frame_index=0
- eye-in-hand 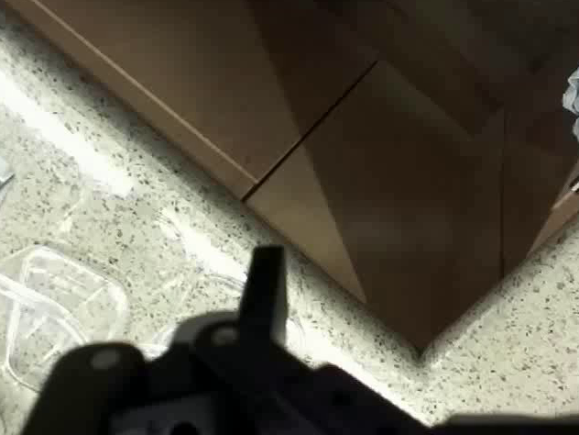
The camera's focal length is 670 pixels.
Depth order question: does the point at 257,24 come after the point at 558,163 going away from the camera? Yes
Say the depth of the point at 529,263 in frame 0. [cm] 45.5 cm
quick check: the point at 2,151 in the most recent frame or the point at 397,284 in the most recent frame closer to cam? The point at 2,151 in the most recent frame
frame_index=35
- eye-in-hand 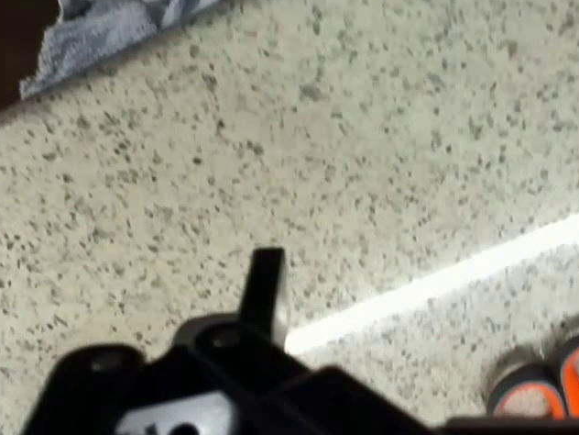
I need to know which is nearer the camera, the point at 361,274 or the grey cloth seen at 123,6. The point at 361,274
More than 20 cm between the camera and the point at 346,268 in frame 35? Yes
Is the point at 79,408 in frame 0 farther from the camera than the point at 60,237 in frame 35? No
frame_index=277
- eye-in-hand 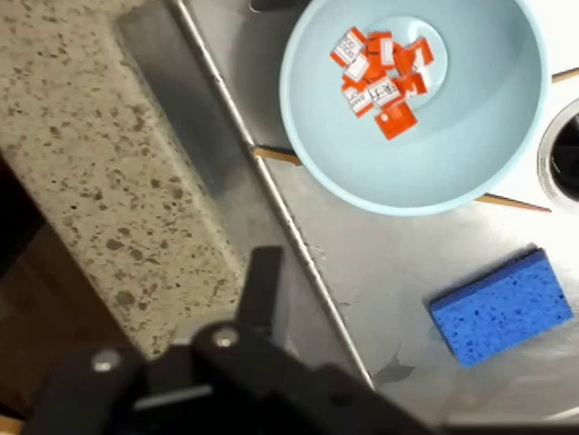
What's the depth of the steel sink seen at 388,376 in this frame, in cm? 64.6 cm
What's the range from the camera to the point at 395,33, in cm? 49.9 cm
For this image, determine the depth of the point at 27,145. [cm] 38.2 cm
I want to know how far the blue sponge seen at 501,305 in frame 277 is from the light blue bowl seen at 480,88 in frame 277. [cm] 21.3 cm
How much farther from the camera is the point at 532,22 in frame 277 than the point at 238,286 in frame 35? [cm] 11.1 cm
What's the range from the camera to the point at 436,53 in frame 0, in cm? 123.7 cm
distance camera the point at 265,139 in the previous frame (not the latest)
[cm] 28.5 cm
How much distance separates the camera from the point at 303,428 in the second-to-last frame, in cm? 8.8 cm
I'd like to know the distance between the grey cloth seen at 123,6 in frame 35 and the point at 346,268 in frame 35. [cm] 18.6 cm
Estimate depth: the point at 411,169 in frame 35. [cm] 28.5 cm
